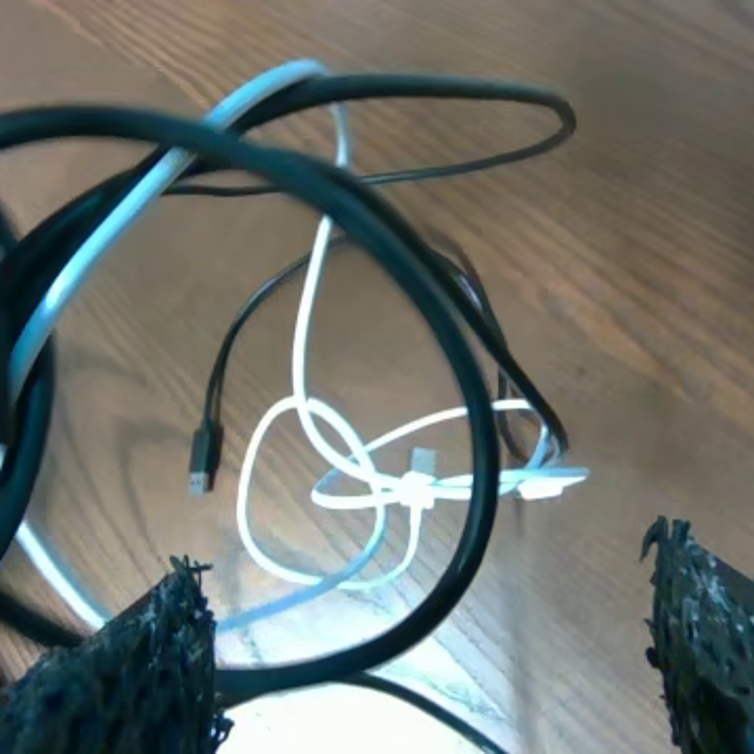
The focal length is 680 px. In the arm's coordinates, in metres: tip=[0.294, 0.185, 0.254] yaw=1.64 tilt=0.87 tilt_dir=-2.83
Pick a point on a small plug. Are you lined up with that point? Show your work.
Small plug: at (208, 438)
Spot straight below the gripper: (556, 654)
Error right in the picture ≈ -0.202 m
Error up in the picture ≈ 0.122 m
Picture right, in the arm's axes = (cos(yaw), sin(yaw)) = (cos(1.64), sin(1.64)) = (-0.069, 0.998)
Picture up, in the arm's axes = (-sin(yaw), cos(yaw)) = (-0.998, -0.069)
Move = error right × picture right + error up × picture up = -0.202 × (-0.069, 0.998) + 0.122 × (-0.998, -0.069) = (-0.108, -0.210) m
Goal = tip + move = (0.294, 0.185) + (-0.108, -0.210) = (0.186, -0.025) m
Distance to move = √((-0.108)² + (-0.210)²) = 0.236 m
Lined up (within 0.02 m)? 0.236 ≥ 0.02, so no
